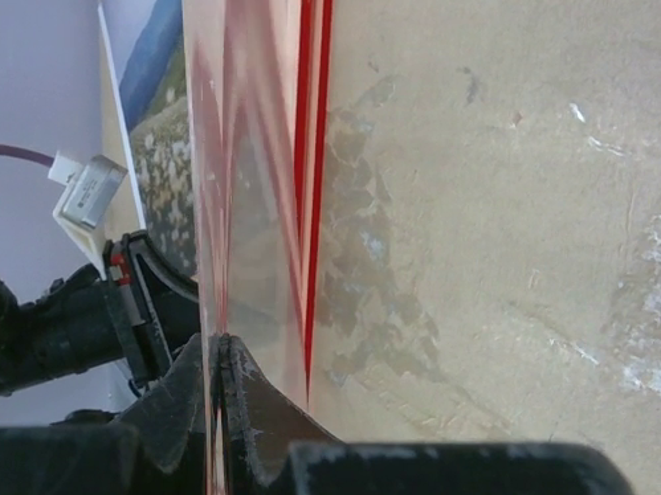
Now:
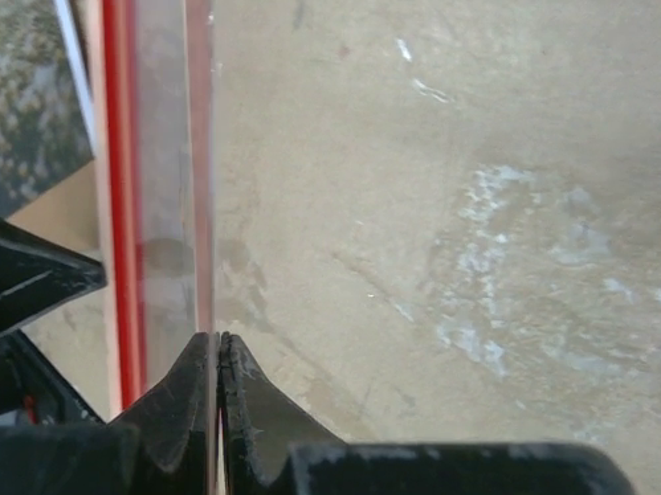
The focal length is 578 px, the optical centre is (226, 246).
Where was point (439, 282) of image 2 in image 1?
[624, 324]
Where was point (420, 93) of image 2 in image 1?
[596, 149]
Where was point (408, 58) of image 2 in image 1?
[582, 120]
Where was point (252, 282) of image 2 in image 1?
[424, 333]
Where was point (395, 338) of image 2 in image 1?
[579, 382]
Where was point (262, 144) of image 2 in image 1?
[436, 205]
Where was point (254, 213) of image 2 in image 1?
[428, 268]
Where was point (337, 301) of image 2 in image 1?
[514, 347]
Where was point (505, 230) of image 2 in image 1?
out of view
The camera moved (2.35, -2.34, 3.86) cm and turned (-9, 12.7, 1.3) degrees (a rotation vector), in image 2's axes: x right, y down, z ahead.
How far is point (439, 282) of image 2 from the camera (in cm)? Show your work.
Match in image 1: (624, 324)
Lens distortion: small
Without the rotation = (624, 324) rotated by (9, -12.7, -1.3) degrees = (456, 222)
Shift in y = 222 - 282 = -60 px
Pixels from centre = 222 - 246 = -24 px
Depth = (focal length * move down - pixels from centre * move ahead) / shift = (578 * (-2.34) - (-24) * 3.86) / (-60) = (-1352.52 - (-92.64)) / (-60) = -1259.88 / (-60) = 21.0 cm
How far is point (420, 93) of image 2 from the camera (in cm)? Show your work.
Match in image 1: (596, 149)
Lens distortion: small
Without the rotation = (596, 149) rotated by (9, -12.7, -1.3) degrees = (442, 61)
Shift in y = 61 - 93 = -32 px
Pixels from centre = 61 - 246 = -185 px
Depth = (focal length * move down - pixels from centre * move ahead) / shift = (578 * (-2.34) - (-185) * 3.86) / (-32) = (-1352.52 - (-714.1)) / (-32) = -638.42 / (-32) = 20.0 cm
